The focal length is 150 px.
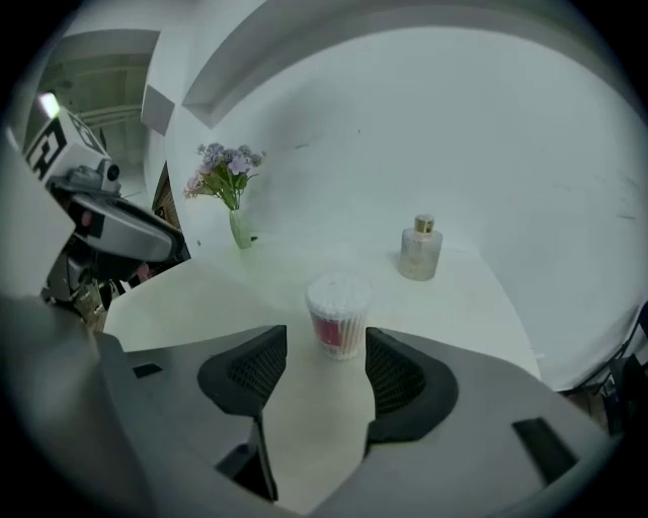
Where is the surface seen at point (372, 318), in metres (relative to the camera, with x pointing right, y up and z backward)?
(0.059, -0.079, -0.183)

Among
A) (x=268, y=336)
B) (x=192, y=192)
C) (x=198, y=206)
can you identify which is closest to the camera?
(x=268, y=336)

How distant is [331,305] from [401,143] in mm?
364

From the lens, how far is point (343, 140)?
329mm

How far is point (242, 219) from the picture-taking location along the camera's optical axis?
439 mm

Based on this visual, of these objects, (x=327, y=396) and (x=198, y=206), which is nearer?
(x=327, y=396)

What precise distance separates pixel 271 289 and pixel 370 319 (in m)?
0.17

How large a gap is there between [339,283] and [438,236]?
190 mm

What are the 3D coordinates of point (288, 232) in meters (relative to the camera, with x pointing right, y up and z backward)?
(-0.136, 0.087, -0.542)

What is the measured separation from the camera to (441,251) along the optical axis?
12.05 inches

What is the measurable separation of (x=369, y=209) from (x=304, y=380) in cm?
36.6

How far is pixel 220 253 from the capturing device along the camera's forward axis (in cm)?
46.3

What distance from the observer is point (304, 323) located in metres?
0.19

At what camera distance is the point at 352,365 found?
0.13 m

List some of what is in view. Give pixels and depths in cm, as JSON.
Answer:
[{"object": "container", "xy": [339, 316], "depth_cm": 10.7}]

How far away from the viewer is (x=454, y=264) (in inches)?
10.07

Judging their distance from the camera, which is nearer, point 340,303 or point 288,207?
point 340,303

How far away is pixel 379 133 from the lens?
28.3 cm
